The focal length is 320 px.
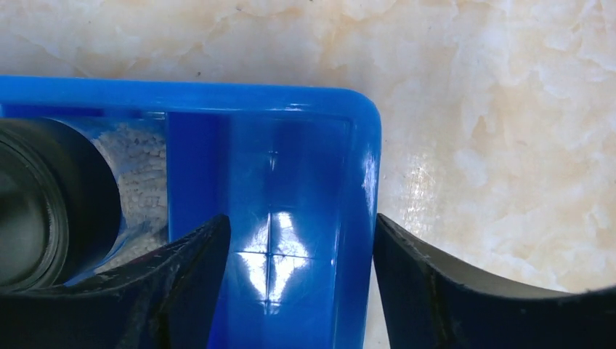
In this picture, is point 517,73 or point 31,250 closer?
point 31,250

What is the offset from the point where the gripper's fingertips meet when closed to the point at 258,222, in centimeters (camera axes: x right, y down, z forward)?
(-2.9, 1.0, 5.9)

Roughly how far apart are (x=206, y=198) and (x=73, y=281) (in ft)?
0.276

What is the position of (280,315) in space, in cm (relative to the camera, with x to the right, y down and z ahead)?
(-1.9, 9.7, 21.8)

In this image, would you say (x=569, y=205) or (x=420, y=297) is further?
(x=569, y=205)

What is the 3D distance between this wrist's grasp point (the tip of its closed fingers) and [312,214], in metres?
0.055

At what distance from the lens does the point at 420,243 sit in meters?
0.107

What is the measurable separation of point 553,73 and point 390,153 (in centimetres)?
10.1

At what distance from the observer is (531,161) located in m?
0.185

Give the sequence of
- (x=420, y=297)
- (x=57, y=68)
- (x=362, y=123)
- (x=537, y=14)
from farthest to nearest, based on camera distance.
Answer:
1. (x=57, y=68)
2. (x=537, y=14)
3. (x=362, y=123)
4. (x=420, y=297)

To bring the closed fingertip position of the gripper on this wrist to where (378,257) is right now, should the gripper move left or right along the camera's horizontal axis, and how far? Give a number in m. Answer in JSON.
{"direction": "right", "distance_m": 0.034}

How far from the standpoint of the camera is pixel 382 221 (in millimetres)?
131

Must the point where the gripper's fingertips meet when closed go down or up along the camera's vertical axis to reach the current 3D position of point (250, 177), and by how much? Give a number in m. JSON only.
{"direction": "up", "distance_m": 0.020}

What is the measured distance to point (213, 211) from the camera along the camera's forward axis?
200 millimetres

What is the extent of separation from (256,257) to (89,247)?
4.51 inches

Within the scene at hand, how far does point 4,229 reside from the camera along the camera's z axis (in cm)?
9.6

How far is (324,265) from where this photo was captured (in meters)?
0.208

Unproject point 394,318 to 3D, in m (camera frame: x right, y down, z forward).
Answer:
(0.031, 0.051, 0.112)

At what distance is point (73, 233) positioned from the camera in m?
0.101

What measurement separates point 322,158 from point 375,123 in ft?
0.290

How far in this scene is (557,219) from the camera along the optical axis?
0.189m

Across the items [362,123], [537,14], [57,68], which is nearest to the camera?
[362,123]

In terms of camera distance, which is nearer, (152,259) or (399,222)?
(152,259)

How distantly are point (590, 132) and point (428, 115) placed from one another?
9.2 centimetres

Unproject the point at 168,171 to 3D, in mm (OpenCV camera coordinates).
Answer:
(-65, -2, 147)

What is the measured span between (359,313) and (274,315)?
0.373ft

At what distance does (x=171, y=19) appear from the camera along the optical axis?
19.5 cm
